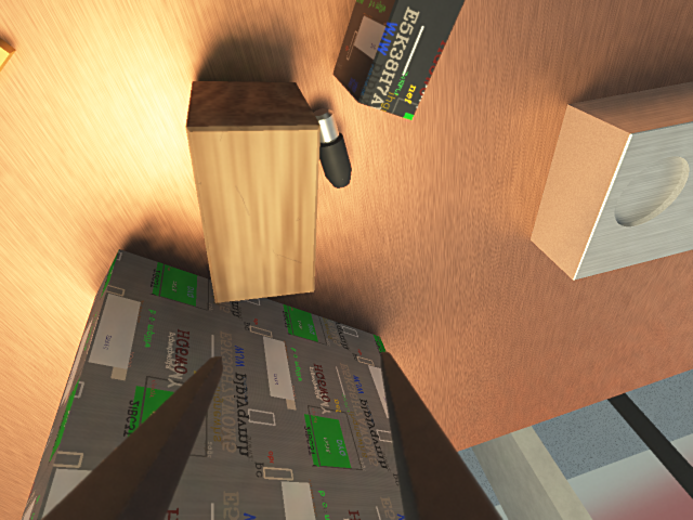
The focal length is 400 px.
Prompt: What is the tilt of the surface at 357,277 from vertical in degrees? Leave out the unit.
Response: 90

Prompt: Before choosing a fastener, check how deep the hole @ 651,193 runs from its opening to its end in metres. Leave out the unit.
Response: 0.004

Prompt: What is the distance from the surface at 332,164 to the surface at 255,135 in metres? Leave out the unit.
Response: 0.066

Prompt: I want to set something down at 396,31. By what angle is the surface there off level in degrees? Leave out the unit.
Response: 0

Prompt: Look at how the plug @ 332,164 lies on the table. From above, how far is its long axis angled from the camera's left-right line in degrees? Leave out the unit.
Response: 76

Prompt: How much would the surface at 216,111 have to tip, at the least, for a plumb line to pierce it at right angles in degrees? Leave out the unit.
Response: 90

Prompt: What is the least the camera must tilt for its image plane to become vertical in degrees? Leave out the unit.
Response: 49

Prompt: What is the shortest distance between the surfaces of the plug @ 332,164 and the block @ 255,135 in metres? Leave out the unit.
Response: 0.006

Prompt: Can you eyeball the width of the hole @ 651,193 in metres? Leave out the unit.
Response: 0.044

